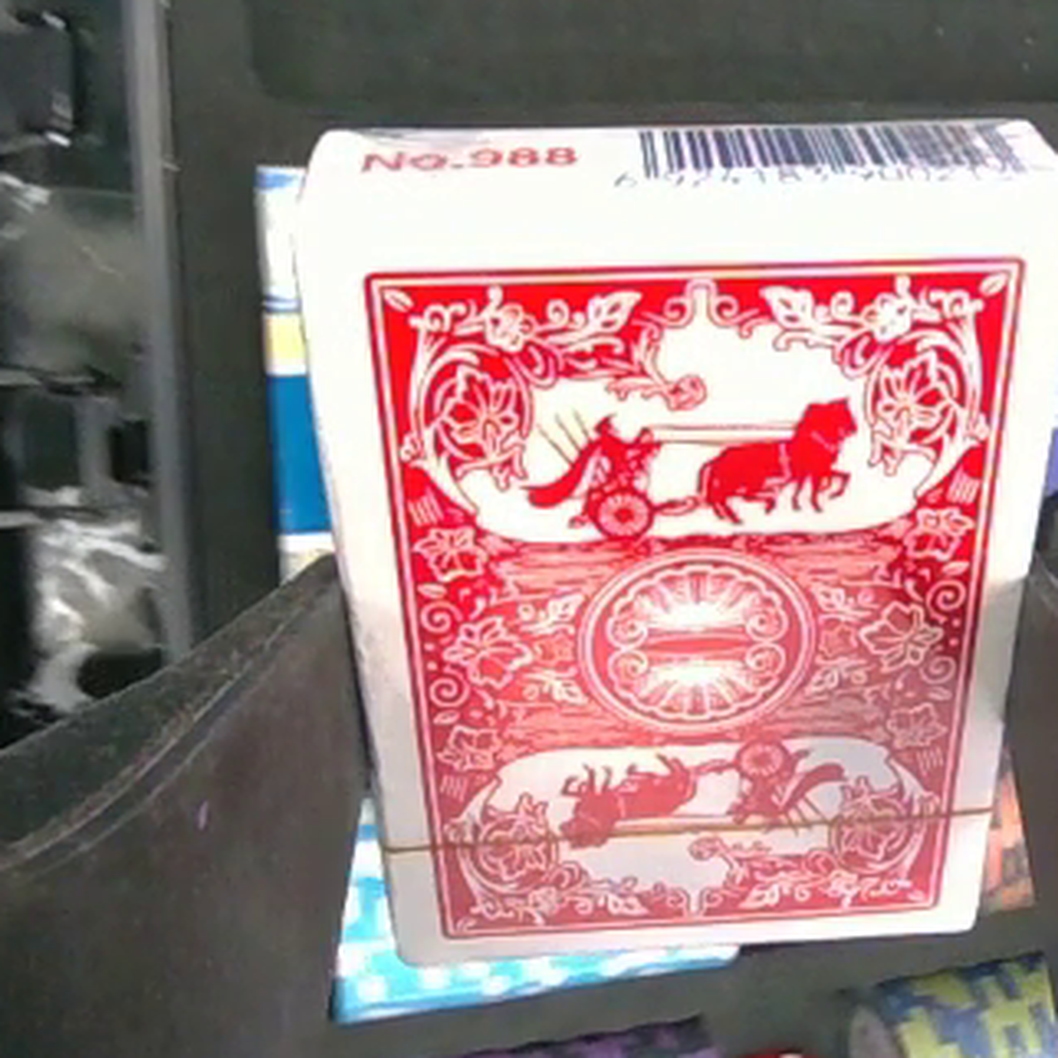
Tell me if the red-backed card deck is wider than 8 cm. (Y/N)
N.
